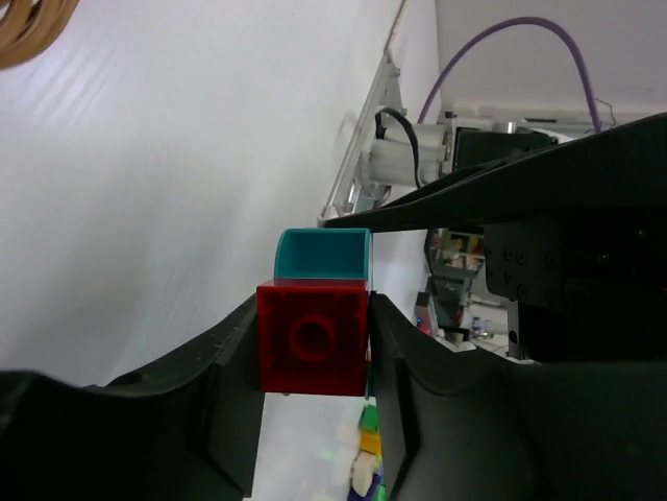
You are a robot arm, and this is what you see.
[INFO] further back: the surface at [370, 221] or the surface at [381, 248]: the surface at [381, 248]
[INFO] closer: the surface at [630, 100] or the surface at [520, 139]: the surface at [520, 139]
[INFO] the surface at [303, 42] depth: 28.8cm
[INFO] Distance (the surface at [381, 248], the surface at [520, 139]): 23.4cm
[INFO] the surface at [138, 162] depth value: 17.7cm
[INFO] measured depth of the surface at [92, 129]: 15.6cm
[INFO] point-to-point distance the surface at [630, 100]–the surface at [138, 162]: 73.2cm
